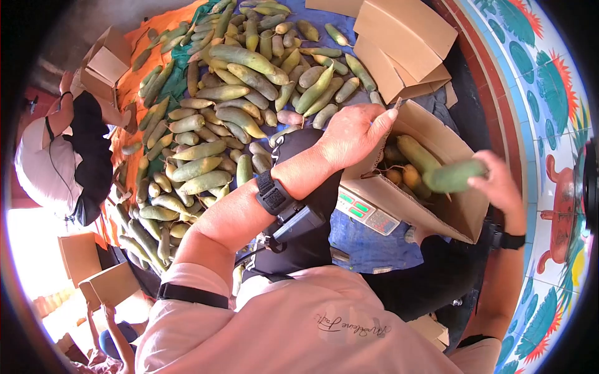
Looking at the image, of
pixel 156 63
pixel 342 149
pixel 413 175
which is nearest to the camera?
pixel 342 149

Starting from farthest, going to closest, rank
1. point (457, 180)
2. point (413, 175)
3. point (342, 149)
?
1. point (413, 175)
2. point (457, 180)
3. point (342, 149)

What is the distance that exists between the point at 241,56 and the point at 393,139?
57.1cm

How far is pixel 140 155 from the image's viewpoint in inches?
27.57

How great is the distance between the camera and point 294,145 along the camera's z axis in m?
0.286

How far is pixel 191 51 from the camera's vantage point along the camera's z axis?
2.234 ft

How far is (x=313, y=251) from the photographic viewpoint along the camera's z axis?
349mm

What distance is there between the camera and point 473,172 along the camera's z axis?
251 mm

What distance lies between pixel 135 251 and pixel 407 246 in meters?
1.268

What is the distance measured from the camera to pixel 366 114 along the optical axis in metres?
0.224

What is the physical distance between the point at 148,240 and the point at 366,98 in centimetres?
113.7

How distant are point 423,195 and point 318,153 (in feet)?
1.455

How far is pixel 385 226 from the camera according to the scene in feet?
2.383

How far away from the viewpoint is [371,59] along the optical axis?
0.677 meters

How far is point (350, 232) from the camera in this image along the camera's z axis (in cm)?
75.6

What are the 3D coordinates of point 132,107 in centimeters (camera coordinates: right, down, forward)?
(-99.3, -45.7, 70.0)

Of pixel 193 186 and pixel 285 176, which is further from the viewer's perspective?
pixel 193 186

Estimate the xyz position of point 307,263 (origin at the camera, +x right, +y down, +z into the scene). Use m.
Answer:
(0.005, 0.152, 0.356)

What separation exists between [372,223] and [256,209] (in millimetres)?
616

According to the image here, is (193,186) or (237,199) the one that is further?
(193,186)

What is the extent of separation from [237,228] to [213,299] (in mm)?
99

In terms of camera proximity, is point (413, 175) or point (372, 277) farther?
point (372, 277)

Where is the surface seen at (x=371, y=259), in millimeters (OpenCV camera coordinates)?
(292, 321, 764)
